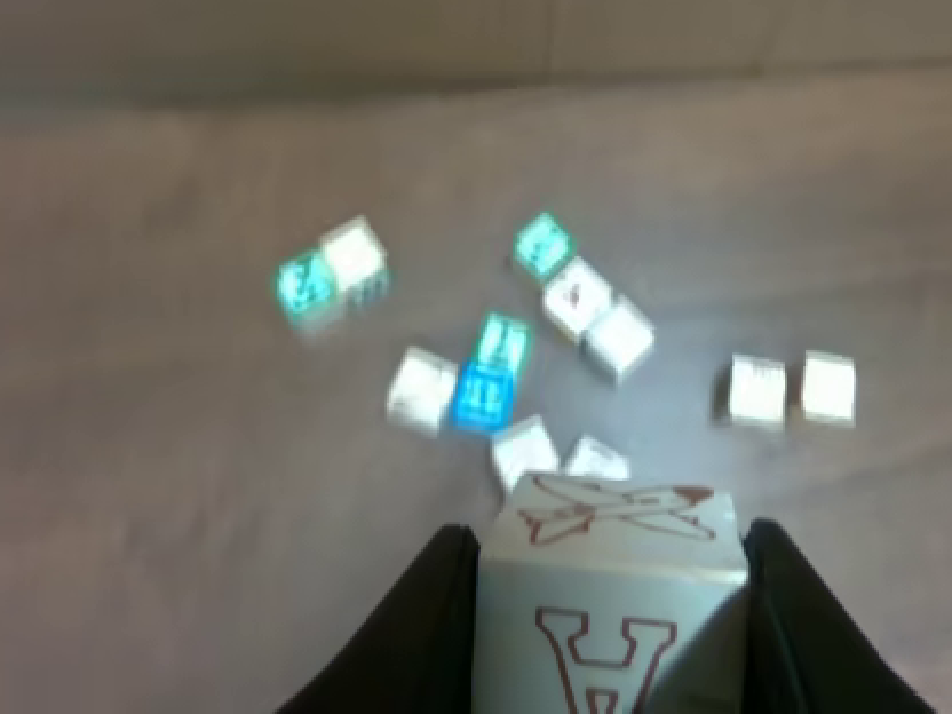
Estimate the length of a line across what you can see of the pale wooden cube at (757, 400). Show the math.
Real span ≈ 3.6 cm
Edges: (755, 425), (761, 361)
Span in pixels = √((761 - 755)² + (425 - 361)²) = 64 px
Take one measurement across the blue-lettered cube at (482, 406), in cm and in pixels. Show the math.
Real span ≈ 3.6 cm
Edges: (478, 432), (489, 366)
Span in pixels = √((489 - 478)² + (432 - 366)²) = 67 px
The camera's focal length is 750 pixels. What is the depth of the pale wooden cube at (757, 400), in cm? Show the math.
Distance from the camera = focal length × real span / span in pixels = 750 × 3.6 / 64 = 42.2 cm
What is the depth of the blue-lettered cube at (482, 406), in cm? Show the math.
Distance from the camera = focal length × real span / span in pixels = 750 × 3.6 / 67 = 40.3 cm
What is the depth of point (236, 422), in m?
0.420
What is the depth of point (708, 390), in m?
0.446
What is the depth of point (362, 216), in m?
0.461
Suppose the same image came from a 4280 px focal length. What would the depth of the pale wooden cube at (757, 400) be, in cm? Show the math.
Distance from the camera = focal length × real span / span in pixels = 4280 × 3.6 / 64 = 240.8 cm
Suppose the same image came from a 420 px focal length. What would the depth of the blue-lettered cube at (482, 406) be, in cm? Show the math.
Distance from the camera = focal length × real span / span in pixels = 420 × 3.6 / 67 = 22.6 cm
